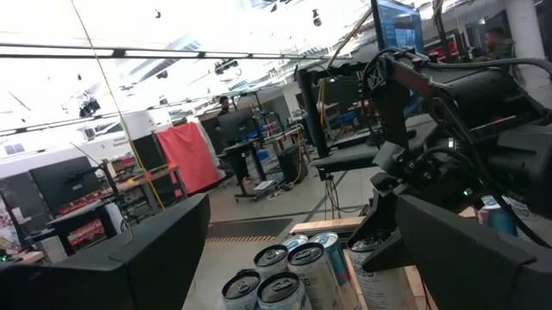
fingertips to the white canned beverage at pixel (271, 263) under 70 centimeters? Write 1 for yes and 0 for no.

1

Could you tell me the side and height adjustment to line the gripper up with the silver can at pixel (240, 288)? Give it in cm. Positive means right and up.

[-6.0, -22.5]

How deep is the silver can at pixel (240, 288) relative to the fingertips, in the gripper's pointing direction? Give it in cm.

18.2

